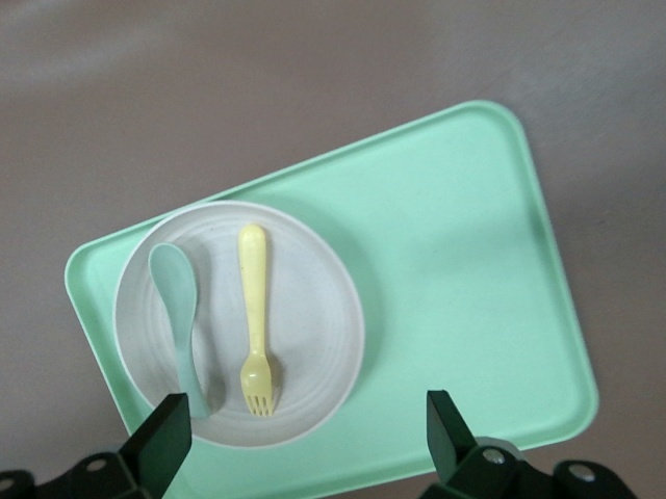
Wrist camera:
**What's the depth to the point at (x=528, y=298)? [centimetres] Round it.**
30

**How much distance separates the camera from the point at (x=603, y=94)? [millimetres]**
278

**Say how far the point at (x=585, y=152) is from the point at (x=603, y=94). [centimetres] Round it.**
4

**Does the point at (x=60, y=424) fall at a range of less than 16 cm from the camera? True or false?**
False

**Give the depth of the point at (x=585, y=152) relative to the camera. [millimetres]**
285

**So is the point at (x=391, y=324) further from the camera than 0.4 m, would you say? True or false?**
False

